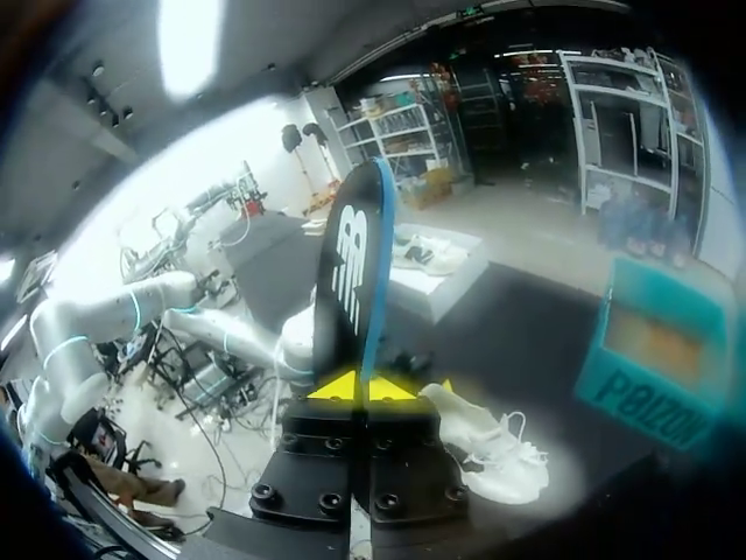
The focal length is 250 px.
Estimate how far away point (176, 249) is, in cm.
127.3
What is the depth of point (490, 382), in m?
0.430
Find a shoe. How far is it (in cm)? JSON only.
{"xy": [436, 257], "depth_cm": 73.7}
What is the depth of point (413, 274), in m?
0.812
